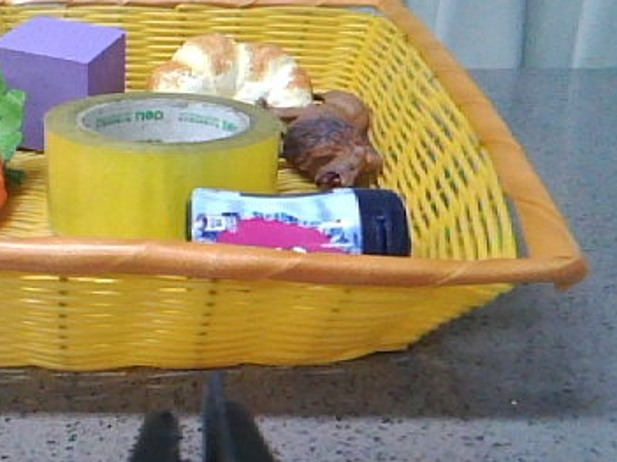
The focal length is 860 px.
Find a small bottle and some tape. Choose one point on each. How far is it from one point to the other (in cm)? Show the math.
Small bottle: pixel (303, 222), depth ≈ 30.5 cm
Tape: pixel (162, 164), depth ≈ 35.6 cm
Difference across the image ≈ 5.7 cm
Depth difference = 35.6 - 30.5 = 5.1 cm
Distance = sqrt(difference across the image^2 + depth difference^2) = sqrt(5.7^2 + 5.1^2) = 7.6 cm
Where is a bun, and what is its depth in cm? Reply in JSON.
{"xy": [231, 69], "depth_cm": 50.0}
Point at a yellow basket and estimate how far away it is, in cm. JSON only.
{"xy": [118, 301], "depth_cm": 26.5}
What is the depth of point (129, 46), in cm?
59.2
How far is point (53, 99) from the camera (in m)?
0.48
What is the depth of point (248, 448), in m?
0.10
